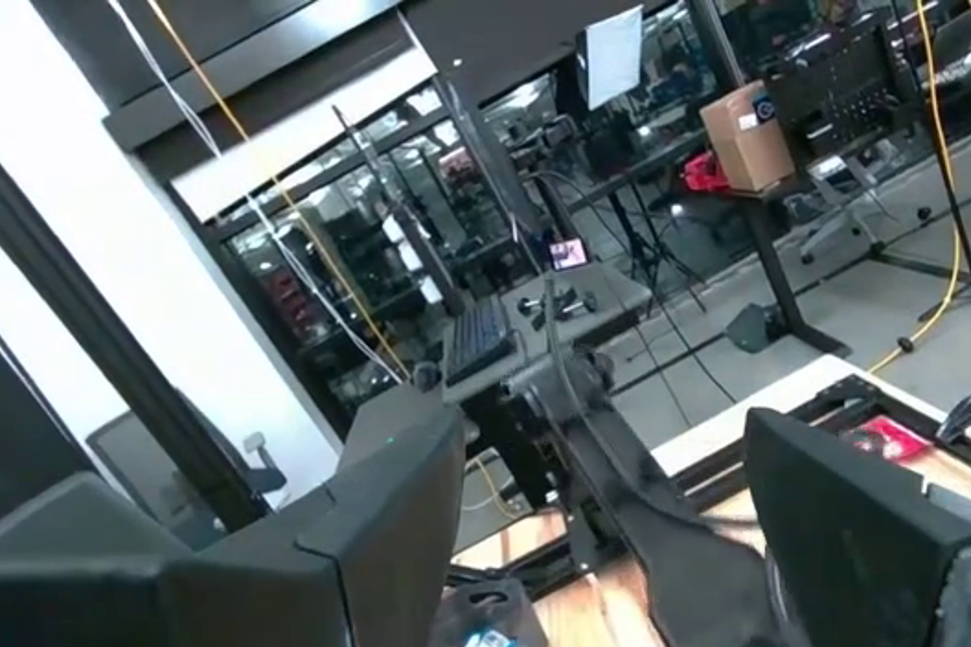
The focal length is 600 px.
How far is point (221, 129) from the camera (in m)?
3.411
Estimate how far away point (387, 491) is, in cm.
7.2
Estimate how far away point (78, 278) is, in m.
0.579
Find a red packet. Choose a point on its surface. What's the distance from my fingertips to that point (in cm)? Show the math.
Where the fingertips would meet: at (613, 432), depth ≈ 10.9 cm
Red packet: at (894, 443), depth ≈ 68.5 cm
Forward = object depth - fingertip depth = 68.5 - 10.9 = 57.6 cm
Right of the fingertips ≈ 38.2 cm
Down from the fingertips ≈ 11.2 cm
Straight-line distance = √(forward² + right² + down²) = √(57.6² + 38.2² + 11.2²) = 70.0 cm
